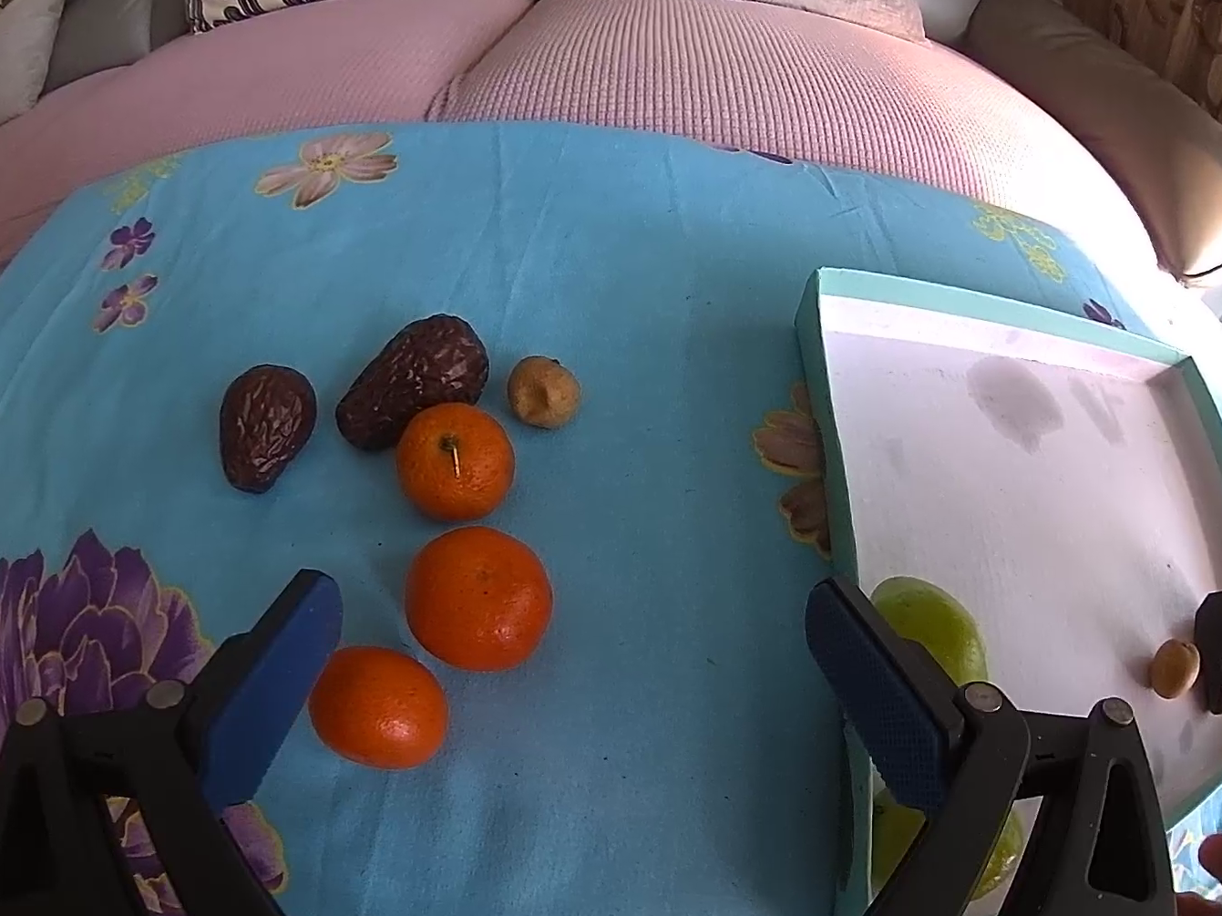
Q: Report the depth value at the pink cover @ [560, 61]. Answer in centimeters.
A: Depth: 38 cm.
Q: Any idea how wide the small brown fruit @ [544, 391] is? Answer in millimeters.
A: 25 mm
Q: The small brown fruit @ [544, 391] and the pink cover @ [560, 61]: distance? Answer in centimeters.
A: It comes to 34 cm.
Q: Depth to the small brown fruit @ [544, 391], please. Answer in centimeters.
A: About 18 cm.
